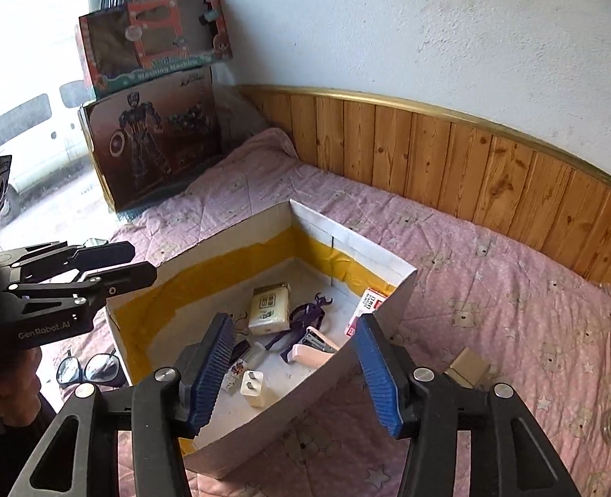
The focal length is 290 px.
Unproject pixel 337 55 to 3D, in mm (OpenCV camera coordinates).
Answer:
(82, -461, 571)

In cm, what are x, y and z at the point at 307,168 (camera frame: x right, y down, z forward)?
(0.7, -22.5, 79.0)

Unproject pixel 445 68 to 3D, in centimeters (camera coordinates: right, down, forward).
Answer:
(28.1, -35.3, 43.4)

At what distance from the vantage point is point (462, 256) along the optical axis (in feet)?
1.601

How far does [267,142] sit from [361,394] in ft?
2.360

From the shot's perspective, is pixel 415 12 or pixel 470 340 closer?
pixel 470 340

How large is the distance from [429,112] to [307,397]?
55.9 centimetres

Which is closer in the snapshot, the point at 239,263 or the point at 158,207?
the point at 239,263

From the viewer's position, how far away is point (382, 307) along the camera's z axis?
0.272 metres

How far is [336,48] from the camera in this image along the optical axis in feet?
1.840

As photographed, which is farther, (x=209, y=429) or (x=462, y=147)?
(x=462, y=147)

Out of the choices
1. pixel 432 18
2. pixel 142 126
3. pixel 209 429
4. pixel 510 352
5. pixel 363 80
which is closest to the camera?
pixel 209 429

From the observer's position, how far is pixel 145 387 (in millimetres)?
68

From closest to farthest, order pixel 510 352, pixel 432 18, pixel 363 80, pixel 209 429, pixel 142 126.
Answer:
pixel 209 429
pixel 510 352
pixel 432 18
pixel 363 80
pixel 142 126

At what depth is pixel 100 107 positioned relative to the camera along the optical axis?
20.59 inches

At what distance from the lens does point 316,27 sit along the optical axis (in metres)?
0.554

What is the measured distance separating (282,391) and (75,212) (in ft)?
2.883

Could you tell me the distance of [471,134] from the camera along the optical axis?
1.542 ft

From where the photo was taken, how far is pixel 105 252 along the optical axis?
190 millimetres

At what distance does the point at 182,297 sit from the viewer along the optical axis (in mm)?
366

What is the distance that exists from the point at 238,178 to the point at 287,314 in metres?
0.496

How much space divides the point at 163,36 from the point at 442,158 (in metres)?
0.843

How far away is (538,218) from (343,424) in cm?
53.4
